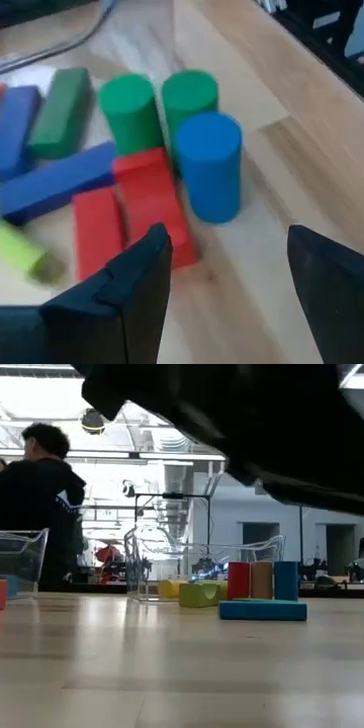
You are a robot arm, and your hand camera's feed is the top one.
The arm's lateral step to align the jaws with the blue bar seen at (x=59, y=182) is 93 millimeters to the left.
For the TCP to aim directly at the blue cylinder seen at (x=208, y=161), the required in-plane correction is 6 millimeters to the left and 17 millimeters up.
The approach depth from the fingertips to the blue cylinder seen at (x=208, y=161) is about 39 millimeters.
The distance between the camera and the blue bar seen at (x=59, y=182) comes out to 193 millimeters.
